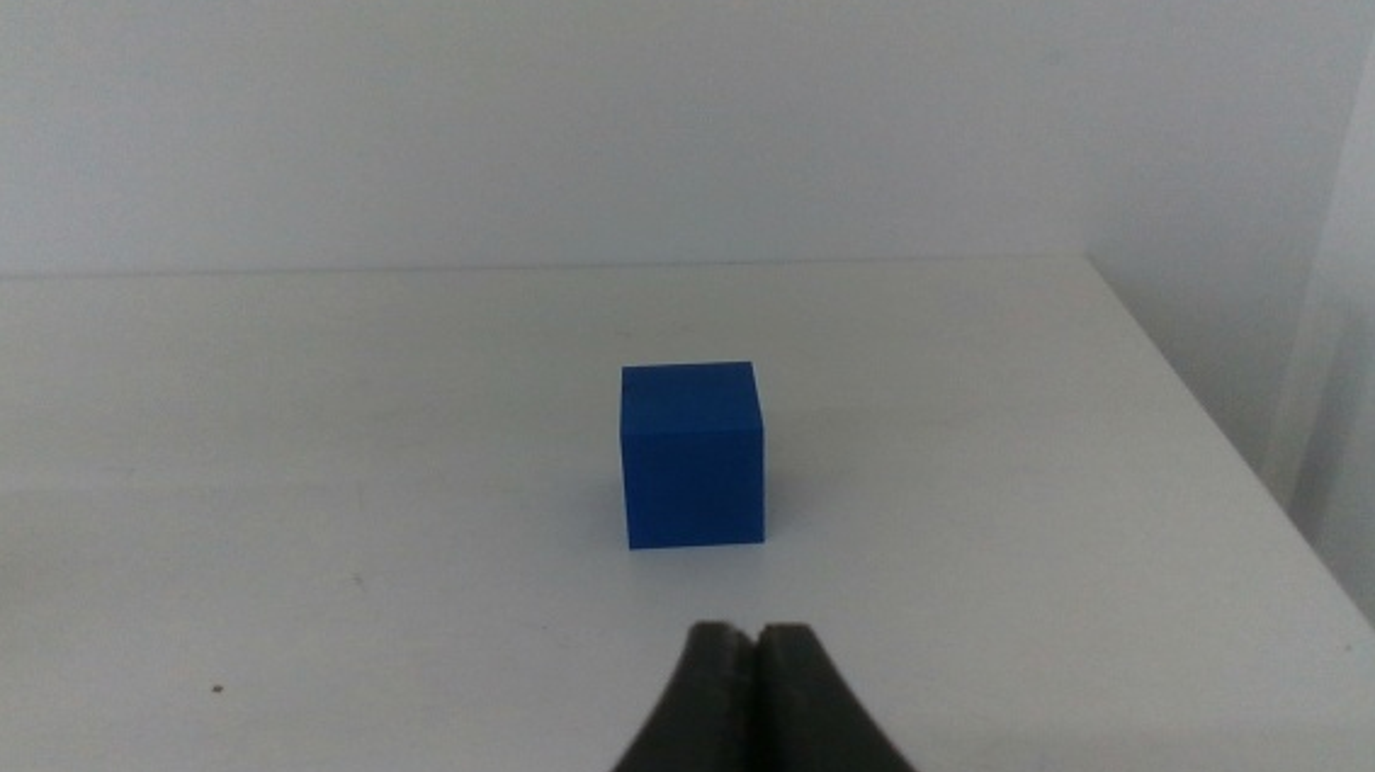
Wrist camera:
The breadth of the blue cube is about 0.048m.
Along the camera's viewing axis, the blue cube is 0.379m out.
